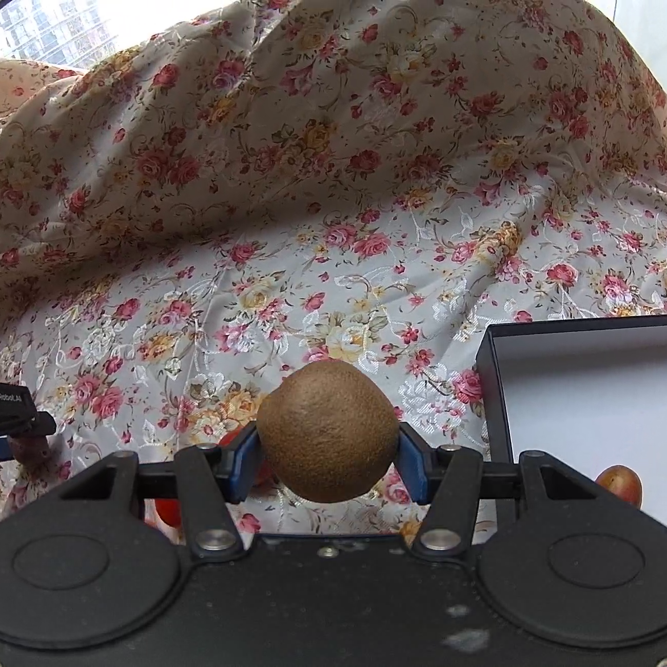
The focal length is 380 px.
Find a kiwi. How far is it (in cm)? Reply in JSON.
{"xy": [327, 427], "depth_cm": 10.7}
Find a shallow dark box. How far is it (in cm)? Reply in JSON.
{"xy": [634, 392], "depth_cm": 20.1}
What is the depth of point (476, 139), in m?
0.285
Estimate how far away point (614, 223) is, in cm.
29.0
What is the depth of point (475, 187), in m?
0.297
